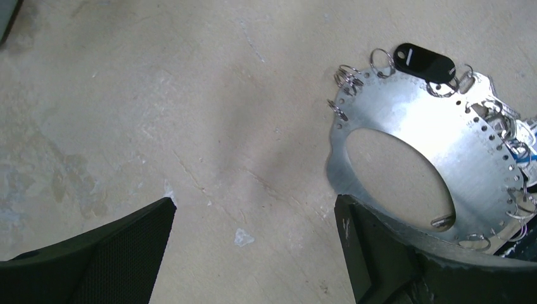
Input: How far must the arm move sideways so the gripper is aligned with the keys at (x=513, y=126), in inches? Format: JSON Use signs: + is right.
Output: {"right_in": 7.8}
Input: Is it a move to the right to line the TCP up with the black tag at (x=423, y=61)? Format: JSON
Output: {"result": true}
Input: How much more must the gripper move forward for its fingers to be level with the keys at (x=513, y=126), in inches? Format: JSON
Output: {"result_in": 3.0}
